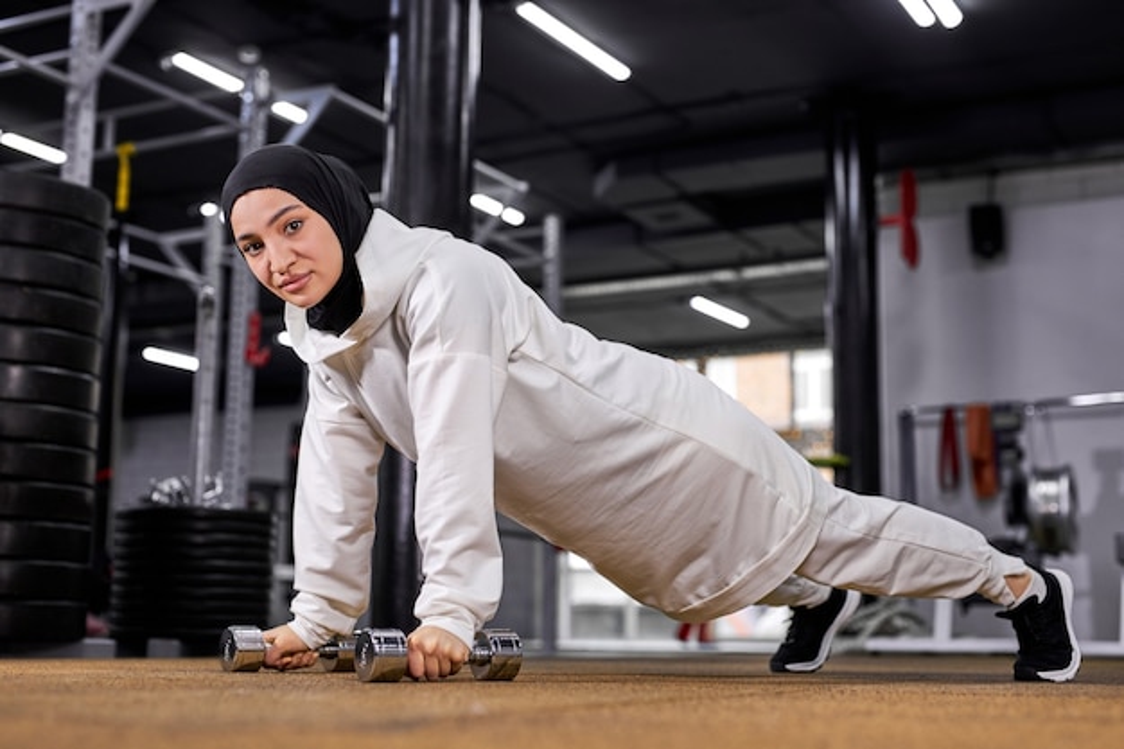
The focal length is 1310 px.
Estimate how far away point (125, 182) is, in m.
5.20
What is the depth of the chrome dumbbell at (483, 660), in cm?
155.5
